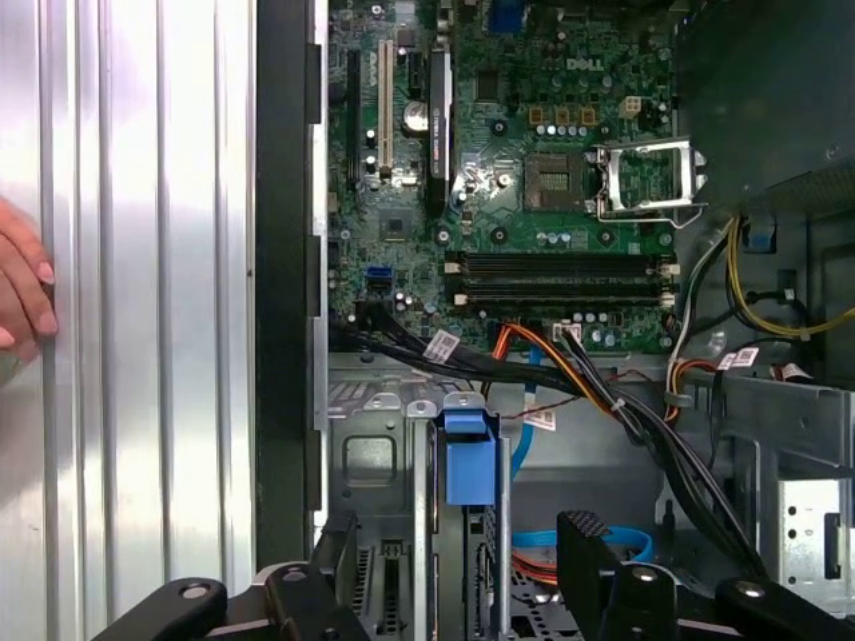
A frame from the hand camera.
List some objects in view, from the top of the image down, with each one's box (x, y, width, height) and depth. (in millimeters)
- green computer motherboard: [329, 0, 346, 353]; 365 mm
- black power cable bundle: [331, 307, 436, 270]; 273 mm

